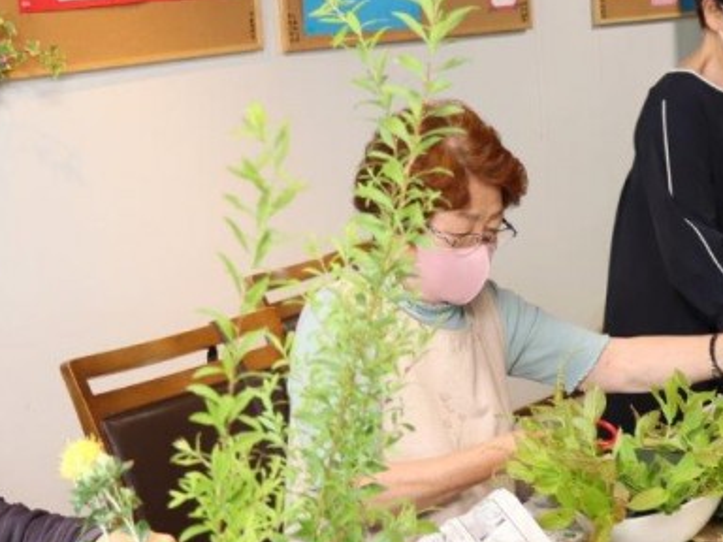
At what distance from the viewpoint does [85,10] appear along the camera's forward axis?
3721mm

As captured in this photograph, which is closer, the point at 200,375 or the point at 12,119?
the point at 200,375

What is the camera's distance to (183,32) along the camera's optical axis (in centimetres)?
396

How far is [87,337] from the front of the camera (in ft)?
12.4

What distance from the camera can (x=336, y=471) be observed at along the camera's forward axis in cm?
109

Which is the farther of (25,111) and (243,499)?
(25,111)

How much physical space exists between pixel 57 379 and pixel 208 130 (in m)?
0.82

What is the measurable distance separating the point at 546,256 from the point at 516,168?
3.23 m

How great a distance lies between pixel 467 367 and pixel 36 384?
1.71 metres

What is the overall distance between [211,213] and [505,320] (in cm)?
180

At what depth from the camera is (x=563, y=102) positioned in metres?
5.29

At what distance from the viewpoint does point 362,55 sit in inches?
43.1

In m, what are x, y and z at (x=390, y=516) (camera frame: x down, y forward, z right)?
(0.19, 1.12, 0.02)

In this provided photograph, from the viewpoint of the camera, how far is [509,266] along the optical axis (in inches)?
199

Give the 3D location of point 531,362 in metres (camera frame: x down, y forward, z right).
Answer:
(0.15, 2.43, 0.29)

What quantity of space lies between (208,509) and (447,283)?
104 cm

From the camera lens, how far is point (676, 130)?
2840mm

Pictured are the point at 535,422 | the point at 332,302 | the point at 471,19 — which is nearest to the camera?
the point at 332,302

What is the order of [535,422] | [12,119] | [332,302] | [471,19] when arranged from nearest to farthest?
[332,302], [535,422], [12,119], [471,19]

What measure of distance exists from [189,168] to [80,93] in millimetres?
402

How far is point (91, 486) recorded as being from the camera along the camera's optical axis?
1.10 m

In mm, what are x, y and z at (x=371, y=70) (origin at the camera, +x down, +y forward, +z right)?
(-148, 1091, 8)
